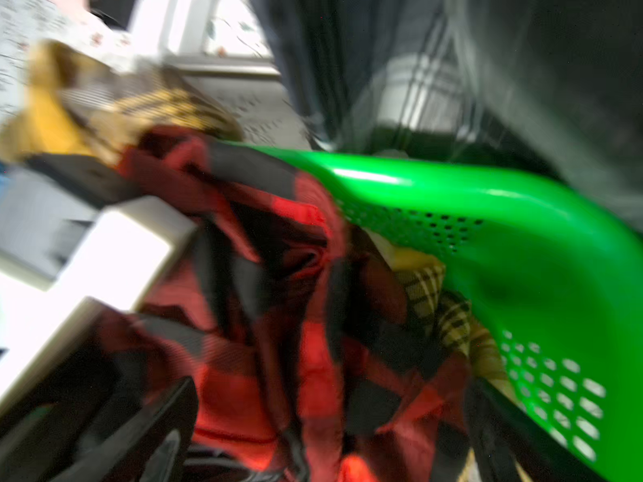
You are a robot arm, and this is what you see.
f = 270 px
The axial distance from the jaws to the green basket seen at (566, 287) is 3 cm.
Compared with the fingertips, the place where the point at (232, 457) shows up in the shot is lower.
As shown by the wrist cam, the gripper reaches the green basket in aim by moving up.
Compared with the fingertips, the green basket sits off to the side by 10 cm to the right.
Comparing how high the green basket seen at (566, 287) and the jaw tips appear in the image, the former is higher.
